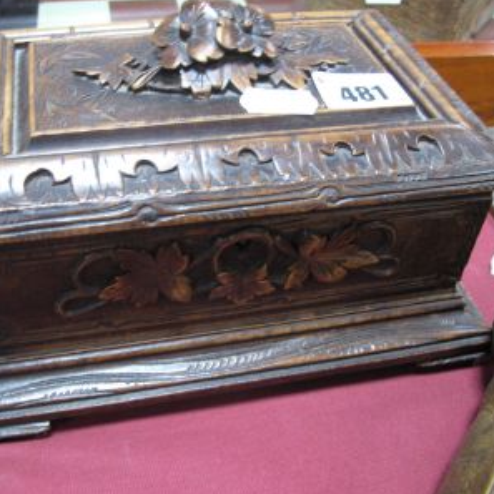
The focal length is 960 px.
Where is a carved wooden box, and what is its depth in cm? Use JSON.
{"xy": [200, 217], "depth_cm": 35.6}
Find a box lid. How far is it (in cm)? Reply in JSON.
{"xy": [190, 125], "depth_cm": 37.8}
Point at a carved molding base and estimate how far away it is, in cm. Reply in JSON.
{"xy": [200, 363], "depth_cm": 40.5}
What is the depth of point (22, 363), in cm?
38.9
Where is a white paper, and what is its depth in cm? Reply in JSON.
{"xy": [360, 90], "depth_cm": 40.2}
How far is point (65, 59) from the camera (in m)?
0.413
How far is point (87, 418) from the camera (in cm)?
40.8
